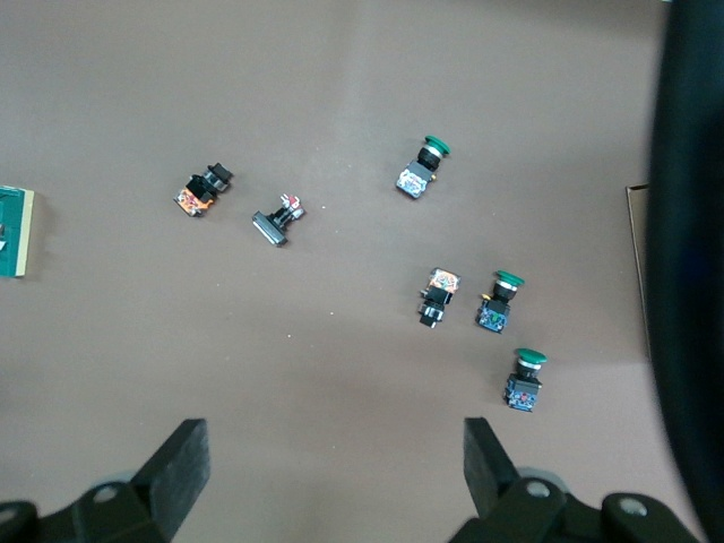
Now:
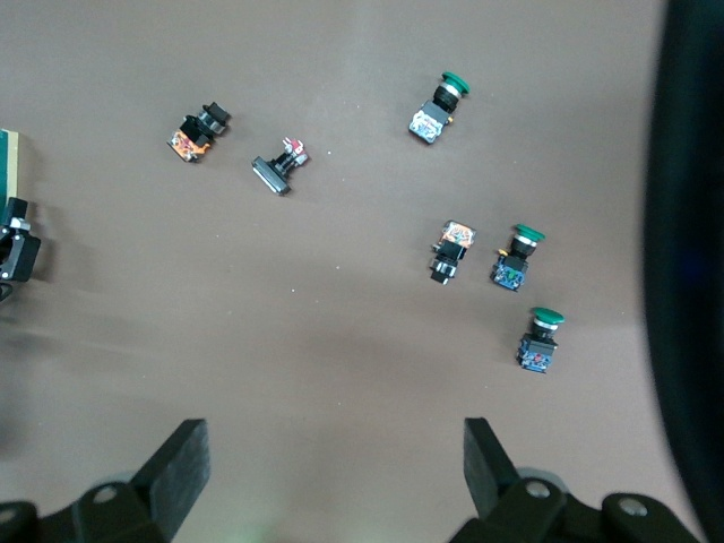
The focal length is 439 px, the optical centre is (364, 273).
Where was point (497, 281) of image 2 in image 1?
[482, 323]
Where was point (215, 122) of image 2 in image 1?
[219, 181]
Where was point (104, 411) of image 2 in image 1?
[100, 459]
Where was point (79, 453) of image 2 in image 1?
hidden
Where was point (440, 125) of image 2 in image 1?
[424, 181]
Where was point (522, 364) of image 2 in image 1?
[509, 404]
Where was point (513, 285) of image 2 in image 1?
[496, 327]
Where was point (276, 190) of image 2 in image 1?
[274, 242]
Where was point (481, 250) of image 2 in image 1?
[466, 295]
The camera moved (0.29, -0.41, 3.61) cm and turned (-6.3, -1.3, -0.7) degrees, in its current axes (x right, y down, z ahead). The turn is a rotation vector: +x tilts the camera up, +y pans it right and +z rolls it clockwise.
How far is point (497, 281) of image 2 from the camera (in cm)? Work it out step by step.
Match in image 1: (482, 323)
Lens distortion: small
Without the rotation = (482, 323) rotated by (6.3, 1.3, 0.7) degrees = (492, 276)
Disparity in x = 492 - 497 = -5 px, too small to triangulate
Estimated depth ≈ 54.8 cm
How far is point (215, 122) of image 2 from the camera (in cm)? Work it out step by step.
Match in image 1: (219, 181)
Lens distortion: small
Without the rotation = (219, 181) rotated by (6.3, 1.3, 0.7) degrees = (227, 128)
Disparity in x = 227 - 215 = 12 px
Pixels from centre = 227 - 364 = -137 px
Depth = (focal length × move right - pixels from centre × move ahead) / disparity = (439 × 0.29 - (-137) × 3.61) / 12 = (127.31 - (-494.57)) / 12 = 621.88 / 12 = 51.8 cm
